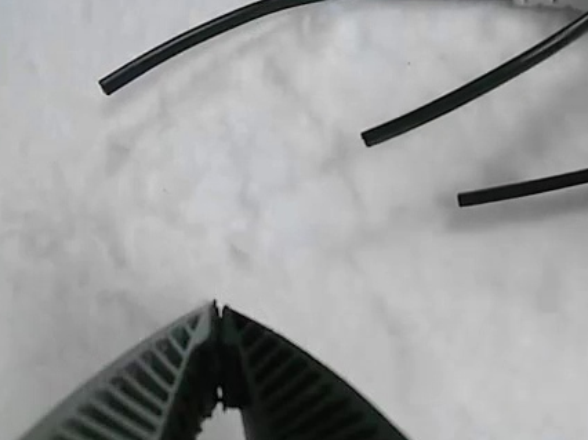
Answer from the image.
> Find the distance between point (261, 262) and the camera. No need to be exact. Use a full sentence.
From the lens, point (261, 262) is about 15 cm away.
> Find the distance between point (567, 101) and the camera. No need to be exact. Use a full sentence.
From the lens, point (567, 101) is about 15 cm away.
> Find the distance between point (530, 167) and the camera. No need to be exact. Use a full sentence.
From the lens, point (530, 167) is about 14 cm away.
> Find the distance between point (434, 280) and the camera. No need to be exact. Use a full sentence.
From the lens, point (434, 280) is about 14 cm away.
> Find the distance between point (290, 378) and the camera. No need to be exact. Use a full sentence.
From the lens, point (290, 378) is about 11 cm away.
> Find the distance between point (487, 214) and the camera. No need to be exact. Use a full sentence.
From the lens, point (487, 214) is about 14 cm away.
